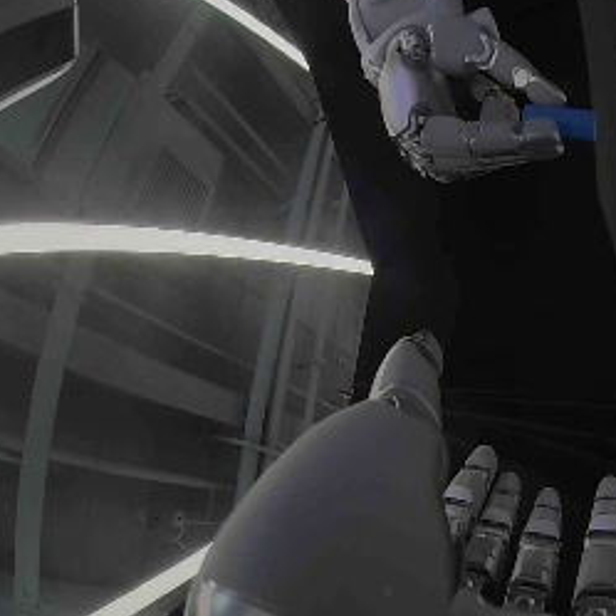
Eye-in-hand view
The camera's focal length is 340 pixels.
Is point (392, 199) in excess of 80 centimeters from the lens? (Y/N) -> Y
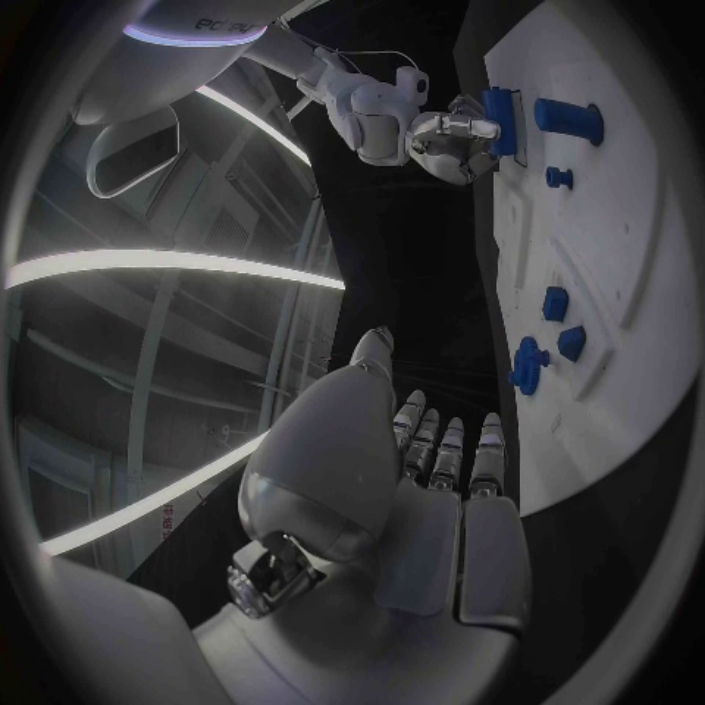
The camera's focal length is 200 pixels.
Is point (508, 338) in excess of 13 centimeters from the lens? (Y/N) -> Y
